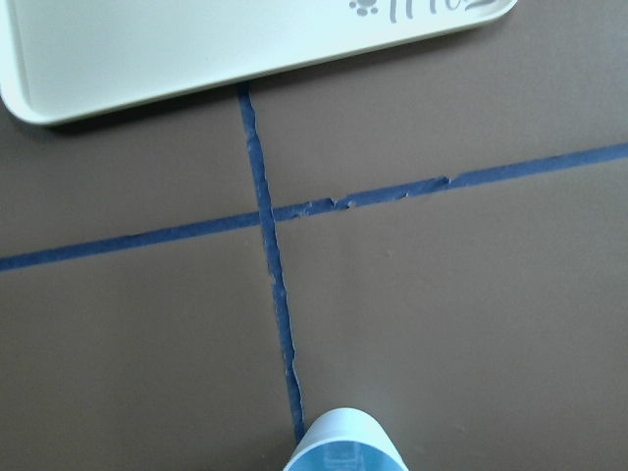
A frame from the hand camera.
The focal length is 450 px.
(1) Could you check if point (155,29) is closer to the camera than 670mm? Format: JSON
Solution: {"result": true}
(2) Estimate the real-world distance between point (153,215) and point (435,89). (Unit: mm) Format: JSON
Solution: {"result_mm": 219}
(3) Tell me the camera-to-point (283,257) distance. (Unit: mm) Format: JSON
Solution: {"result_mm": 318}
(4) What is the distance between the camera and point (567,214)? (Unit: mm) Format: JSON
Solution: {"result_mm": 307}
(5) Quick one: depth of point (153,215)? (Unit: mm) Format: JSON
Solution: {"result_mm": 326}
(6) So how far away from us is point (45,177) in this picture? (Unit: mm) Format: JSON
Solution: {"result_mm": 333}
